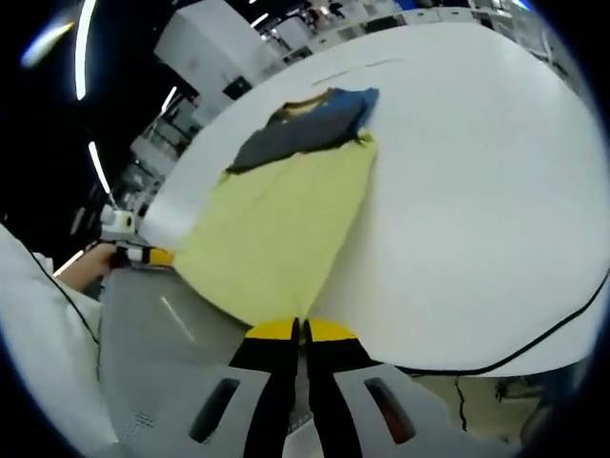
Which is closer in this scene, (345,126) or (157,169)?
(345,126)

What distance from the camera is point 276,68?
2.387 meters

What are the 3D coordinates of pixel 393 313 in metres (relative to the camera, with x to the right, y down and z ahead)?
(0.068, 0.062, 0.130)

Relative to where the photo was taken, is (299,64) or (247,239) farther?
(299,64)

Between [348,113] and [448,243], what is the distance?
24.7 cm

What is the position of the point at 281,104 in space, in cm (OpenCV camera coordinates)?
(-6.1, -37.9, 52.9)

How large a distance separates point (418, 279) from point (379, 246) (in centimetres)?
4.5

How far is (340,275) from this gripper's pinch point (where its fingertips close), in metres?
0.051

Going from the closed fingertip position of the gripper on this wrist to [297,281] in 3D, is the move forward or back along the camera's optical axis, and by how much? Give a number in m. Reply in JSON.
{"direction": "forward", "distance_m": 0.038}

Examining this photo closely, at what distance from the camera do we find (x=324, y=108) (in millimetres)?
336

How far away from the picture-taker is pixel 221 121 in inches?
43.49

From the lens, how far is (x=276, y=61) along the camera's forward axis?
2016 mm

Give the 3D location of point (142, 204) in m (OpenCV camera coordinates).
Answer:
(-4.564, -0.710, 4.452)

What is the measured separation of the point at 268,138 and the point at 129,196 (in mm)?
6980

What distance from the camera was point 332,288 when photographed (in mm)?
169

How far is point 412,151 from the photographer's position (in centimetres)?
18.7

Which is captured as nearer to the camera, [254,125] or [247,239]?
[247,239]

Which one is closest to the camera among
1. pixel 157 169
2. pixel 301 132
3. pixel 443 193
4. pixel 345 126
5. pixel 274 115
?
pixel 443 193

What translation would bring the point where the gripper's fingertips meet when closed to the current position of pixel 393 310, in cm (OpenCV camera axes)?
(5.7, 0.5, 0.4)

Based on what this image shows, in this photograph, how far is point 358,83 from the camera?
337mm

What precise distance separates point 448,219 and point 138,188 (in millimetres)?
7576

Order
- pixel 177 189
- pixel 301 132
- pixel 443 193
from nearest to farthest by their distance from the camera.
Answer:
pixel 443 193 < pixel 301 132 < pixel 177 189

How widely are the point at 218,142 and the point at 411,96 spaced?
0.765 meters

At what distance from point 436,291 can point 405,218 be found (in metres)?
0.070

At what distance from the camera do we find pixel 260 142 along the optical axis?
1.331ft

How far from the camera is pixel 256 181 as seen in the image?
0.339 metres

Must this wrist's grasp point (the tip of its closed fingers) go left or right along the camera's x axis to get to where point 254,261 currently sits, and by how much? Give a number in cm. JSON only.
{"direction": "left", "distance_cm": 6.1}
